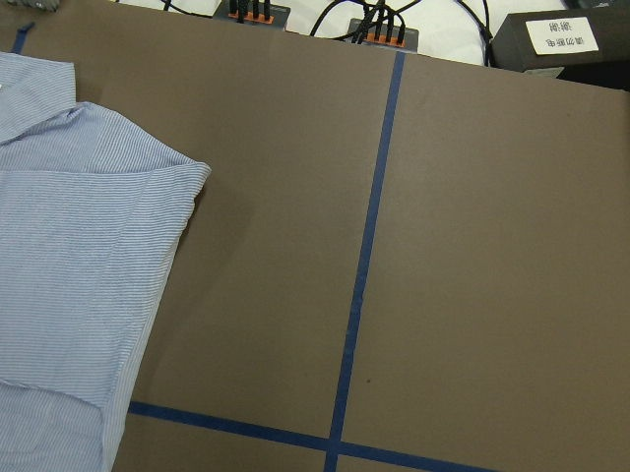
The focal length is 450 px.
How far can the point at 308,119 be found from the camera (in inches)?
18.40

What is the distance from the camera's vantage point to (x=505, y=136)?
18.48 inches

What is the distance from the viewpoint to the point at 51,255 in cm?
41.9

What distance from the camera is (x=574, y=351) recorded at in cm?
41.1

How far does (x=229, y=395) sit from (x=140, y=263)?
0.144 metres

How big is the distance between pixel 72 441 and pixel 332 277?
0.256 metres

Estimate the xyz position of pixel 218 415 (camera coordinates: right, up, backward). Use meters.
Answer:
(-0.083, -0.153, -0.384)

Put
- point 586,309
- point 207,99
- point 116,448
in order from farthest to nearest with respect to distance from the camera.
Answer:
point 207,99
point 586,309
point 116,448

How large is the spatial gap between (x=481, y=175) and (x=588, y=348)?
0.187m

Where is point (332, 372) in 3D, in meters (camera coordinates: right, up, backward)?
(0.014, -0.120, -0.398)

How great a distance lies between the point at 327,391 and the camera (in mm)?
393

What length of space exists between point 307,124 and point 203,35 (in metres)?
0.154

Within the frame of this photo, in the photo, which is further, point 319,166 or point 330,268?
point 319,166

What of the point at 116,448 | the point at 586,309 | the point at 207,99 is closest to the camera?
the point at 116,448

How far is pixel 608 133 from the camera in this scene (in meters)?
0.474

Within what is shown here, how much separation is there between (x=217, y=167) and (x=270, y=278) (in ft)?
0.408

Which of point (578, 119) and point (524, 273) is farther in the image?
point (578, 119)

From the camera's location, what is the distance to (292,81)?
0.479 metres

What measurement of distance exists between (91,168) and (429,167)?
0.334 meters

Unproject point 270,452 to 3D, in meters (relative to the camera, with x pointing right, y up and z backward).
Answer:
(-0.038, -0.181, -0.377)

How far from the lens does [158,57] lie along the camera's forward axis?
18.99 inches

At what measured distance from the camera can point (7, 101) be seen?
45.0 cm
